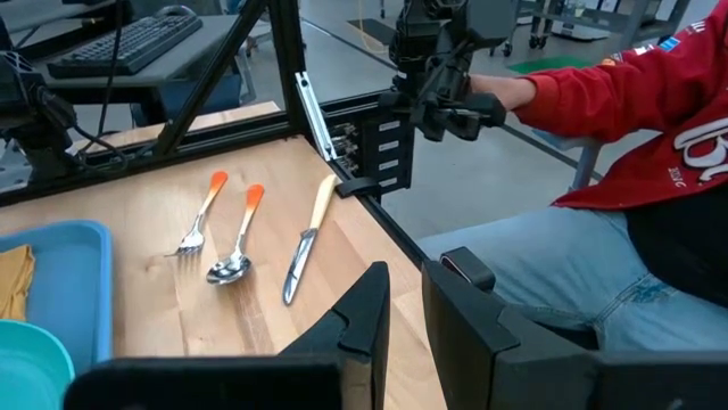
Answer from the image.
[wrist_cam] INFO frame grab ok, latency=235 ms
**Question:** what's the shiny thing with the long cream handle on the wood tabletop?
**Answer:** It's a knife.

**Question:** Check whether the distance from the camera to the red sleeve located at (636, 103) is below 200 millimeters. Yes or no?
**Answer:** No.

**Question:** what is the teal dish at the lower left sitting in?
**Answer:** It's in the blue tray.

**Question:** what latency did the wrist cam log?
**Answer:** It logged a latency of 235 ms.

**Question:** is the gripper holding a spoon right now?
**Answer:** No, there's nothing between the gripper's jaws.

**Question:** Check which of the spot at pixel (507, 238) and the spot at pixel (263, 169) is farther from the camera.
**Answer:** The spot at pixel (507, 238).

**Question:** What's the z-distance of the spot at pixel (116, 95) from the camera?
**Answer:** 723 millimeters.

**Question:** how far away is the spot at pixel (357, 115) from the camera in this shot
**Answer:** 663 millimeters.

